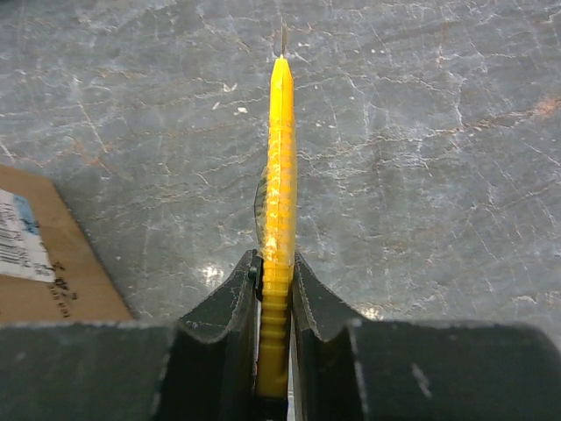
<question>I need the actual distance from the spot at column 323, row 93 to the spot at column 513, row 44, not the on-screen one.
A) 4 in
B) 6 in
C) 10 in
D) 17 in</question>
<answer>B</answer>
<question>The spot at column 33, row 212 — depth?
A) 19 in
B) 9 in</question>
<answer>B</answer>
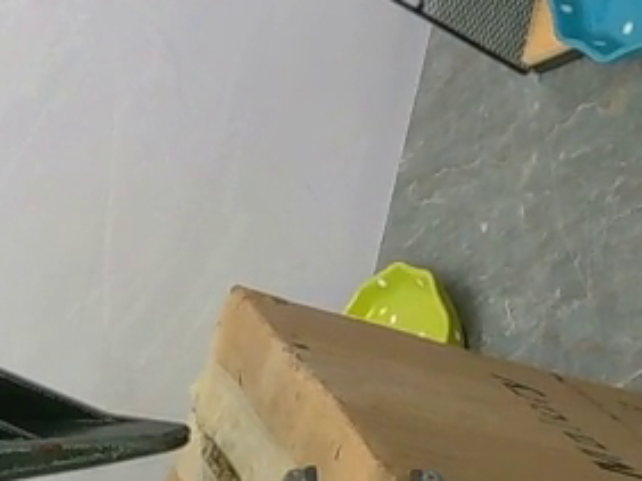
<question>I need the actual distance from the spot at column 313, row 3 to the spot at column 618, row 427, not the on-screen one.
A) 78 in
B) 42 in
C) 23 in</question>
<answer>C</answer>
<question>The spot at column 265, row 117 — depth?
A) 32 in
B) 62 in</question>
<answer>A</answer>
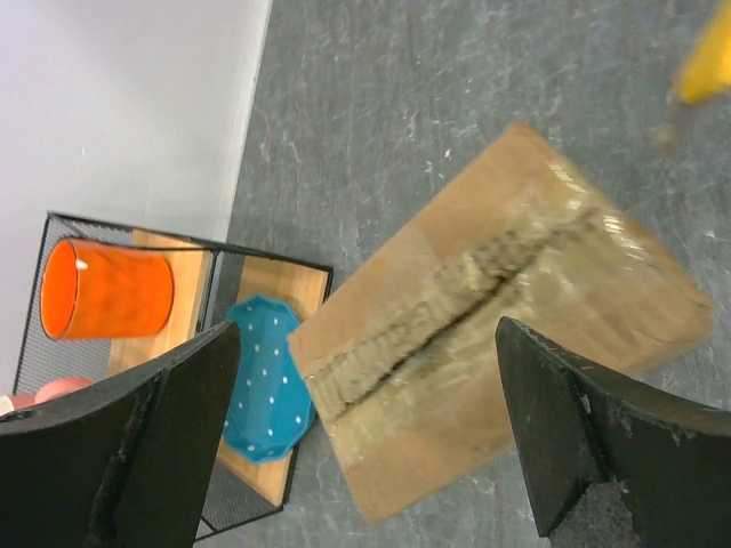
<question>I need the actual distance from the spot at column 690, row 218 to the spot at column 214, row 186, not the on-screen one.
A) 112 in
B) 23 in
C) 245 in
D) 51 in</question>
<answer>B</answer>
<question>The spot at column 161, row 446 — depth?
A) 16 in
B) 2 in
C) 4 in
D) 8 in</question>
<answer>C</answer>
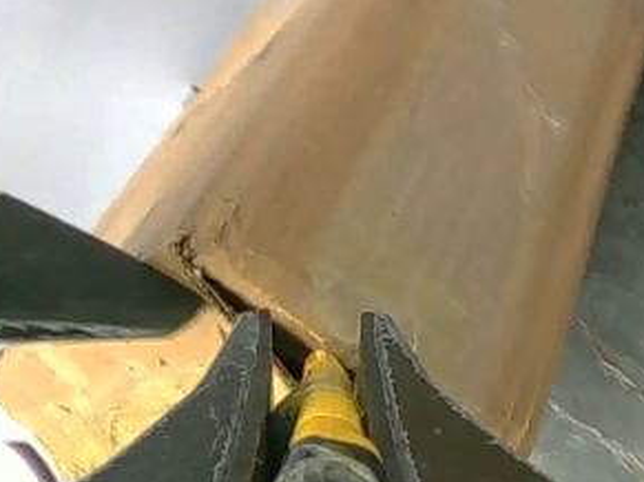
<question>I need the actual distance from the spot at column 335, row 162 to the spot at column 370, row 416, not the on-screen one.
A) 9 in
B) 44 in
C) 20 in
D) 4 in</question>
<answer>D</answer>
<question>The spot at column 370, row 416 — depth?
A) 4 in
B) 7 in</question>
<answer>A</answer>
